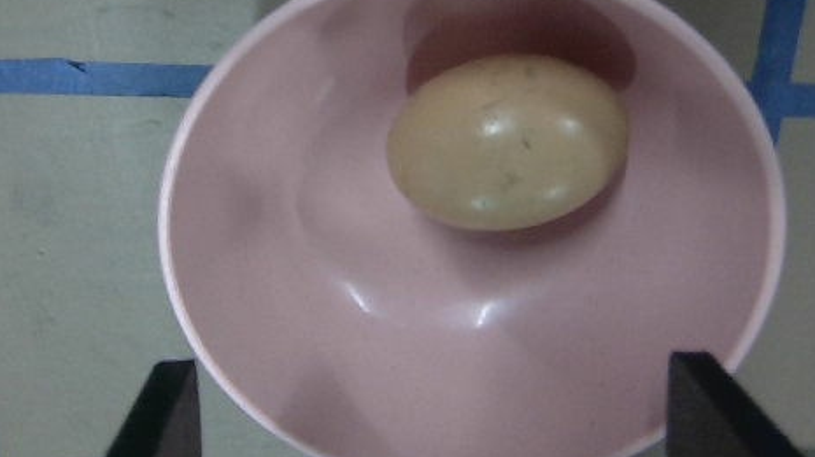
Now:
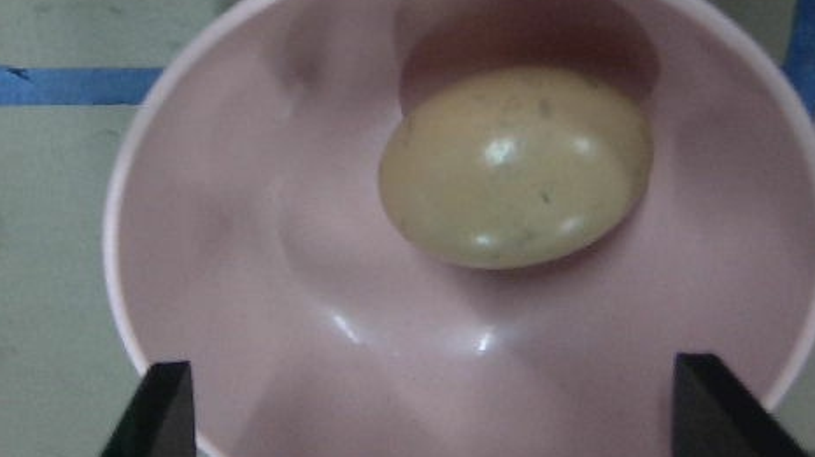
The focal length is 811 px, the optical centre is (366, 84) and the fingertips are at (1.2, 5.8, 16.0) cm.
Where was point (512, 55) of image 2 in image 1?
[507, 49]
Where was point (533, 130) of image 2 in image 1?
[523, 106]
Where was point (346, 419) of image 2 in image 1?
[360, 387]
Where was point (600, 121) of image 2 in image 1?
[581, 102]
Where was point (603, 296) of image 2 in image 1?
[585, 266]
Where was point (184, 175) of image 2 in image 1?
[226, 157]
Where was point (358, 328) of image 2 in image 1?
[369, 299]
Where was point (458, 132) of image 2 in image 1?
[458, 106]
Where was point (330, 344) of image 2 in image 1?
[345, 315]
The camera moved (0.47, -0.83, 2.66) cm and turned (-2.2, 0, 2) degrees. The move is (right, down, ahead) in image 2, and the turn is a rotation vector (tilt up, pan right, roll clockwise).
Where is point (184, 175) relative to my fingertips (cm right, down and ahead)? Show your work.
Match in image 1: (226, 157)
Lens distortion: small
Corrected for the turn = (226, 157) rotated by (2.2, 0, -2) degrees = (228, 131)
Disparity in x = 228 - 184 = 44 px
Pixels from centre = 228 - 366 = -138 px
Depth = (focal length * move right - pixels from centre * move ahead) / disparity = (811 * 0.47 - (-138) * 2.66) / 44 = (381.17 - (-367.08)) / 44 = 748.25 / 44 = 17.0 cm
Right of the camera = (x - centre x) * depth / focal length = (184 - 366) * 17.0 / 811 = -3.8 cm
Down from the camera = (y - centre y) * depth / focal length = (175 - 84) * 17.0 / 811 = 1.9 cm
From the fingertips = (right, down, depth) - fingertips = (-3.8, 1.9, 17.0) - (1.2, 5.8, 16.0) = (-5.0, -3.9, 1.0) cm
If I closed now, would that point be between the fingertips? no
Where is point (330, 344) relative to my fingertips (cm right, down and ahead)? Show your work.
Match in image 1: (345, 315)
Lens distortion: small
Corrected for the turn = (345, 315) rotated by (2.2, 0, -2) degrees = (353, 282)
Disparity in y = 282 - 344 = -62 px
Pixels from centre = 282 - 84 = 198 px
Depth = (focal length * move down - pixels from centre * move ahead) / disparity = (811 * (-0.83) - 198 * 2.66) / (-62) = (-673.13 - 526.68) / (-62) = -1199.81 / (-62) = 19.4 cm
Right of the camera = (x - centre x) * depth / focal length = (330 - 366) * 19.4 / 811 = -0.9 cm
Down from the camera = (y - centre y) * depth / focal length = (344 - 84) * 19.4 / 811 = 6.2 cm
From the fingertips = (right, down, depth) - fingertips = (-0.9, 6.2, 19.4) - (1.2, 5.8, 16.0) = (-2.1, 0.4, 3.4) cm
If I closed now, would that point be between the fingertips? no
